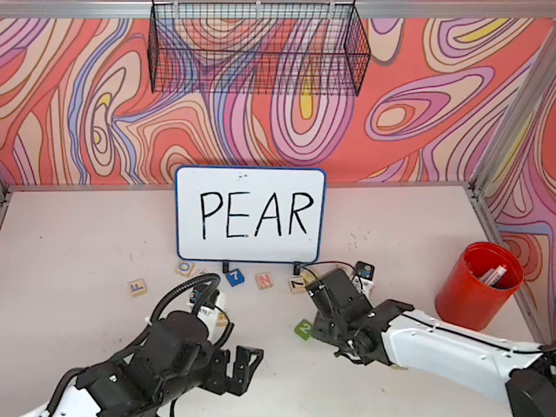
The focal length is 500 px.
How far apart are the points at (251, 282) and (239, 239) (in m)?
0.10
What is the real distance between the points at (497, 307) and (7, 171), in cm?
110.8
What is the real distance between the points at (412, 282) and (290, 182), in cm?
34.1
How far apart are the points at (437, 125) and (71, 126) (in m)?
0.83
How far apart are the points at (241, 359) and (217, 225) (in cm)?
38.8
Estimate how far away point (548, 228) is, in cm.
100.9
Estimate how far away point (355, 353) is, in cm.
68.4
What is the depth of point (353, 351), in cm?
68.6
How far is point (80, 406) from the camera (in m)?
0.54
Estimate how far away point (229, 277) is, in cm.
105.4
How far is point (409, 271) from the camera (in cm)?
107.7
